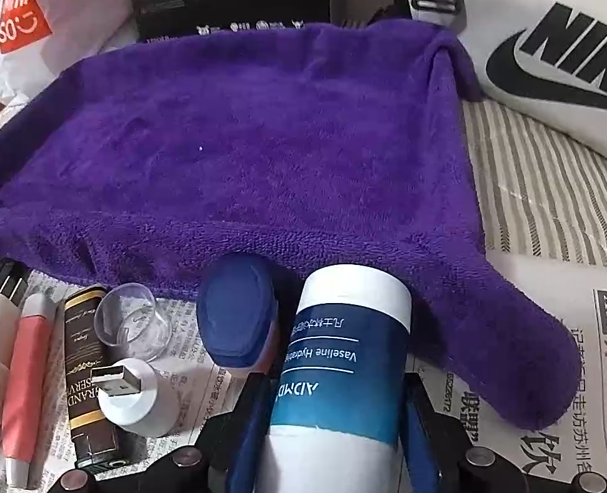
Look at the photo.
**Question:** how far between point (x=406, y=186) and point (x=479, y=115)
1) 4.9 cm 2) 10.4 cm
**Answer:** 2)

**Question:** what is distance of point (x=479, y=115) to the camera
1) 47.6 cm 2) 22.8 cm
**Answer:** 2)

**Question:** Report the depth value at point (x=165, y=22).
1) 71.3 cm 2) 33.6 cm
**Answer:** 2)

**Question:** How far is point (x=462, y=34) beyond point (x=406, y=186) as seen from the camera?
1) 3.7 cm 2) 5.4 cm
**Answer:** 1)

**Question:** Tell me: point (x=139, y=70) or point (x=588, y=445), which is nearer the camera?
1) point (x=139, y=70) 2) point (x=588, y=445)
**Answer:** 2)

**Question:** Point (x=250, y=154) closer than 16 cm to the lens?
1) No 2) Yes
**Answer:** 1)

